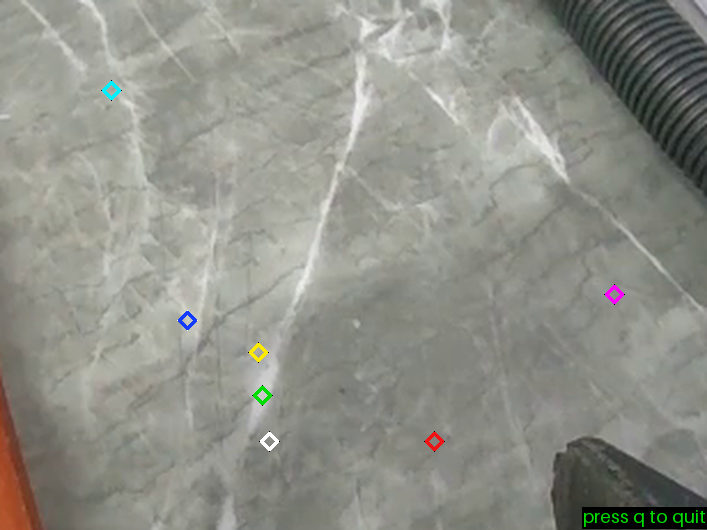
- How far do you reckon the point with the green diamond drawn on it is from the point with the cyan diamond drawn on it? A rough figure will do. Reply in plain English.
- The distance is about 11 cm.
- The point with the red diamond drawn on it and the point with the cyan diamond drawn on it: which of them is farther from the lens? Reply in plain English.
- It's the point with the cyan diamond drawn on it.
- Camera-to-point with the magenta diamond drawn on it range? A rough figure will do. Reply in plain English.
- Depth: 26 cm.
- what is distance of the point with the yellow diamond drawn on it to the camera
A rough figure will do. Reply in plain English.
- It's 24 cm away.
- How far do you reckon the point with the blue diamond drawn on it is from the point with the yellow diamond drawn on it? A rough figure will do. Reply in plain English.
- The distance is about 2 cm.
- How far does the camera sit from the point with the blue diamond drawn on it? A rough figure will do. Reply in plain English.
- I'd estimate 25 cm.
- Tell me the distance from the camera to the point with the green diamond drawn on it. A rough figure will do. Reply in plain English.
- The depth is 24 cm.
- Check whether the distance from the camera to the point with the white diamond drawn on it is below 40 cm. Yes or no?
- yes
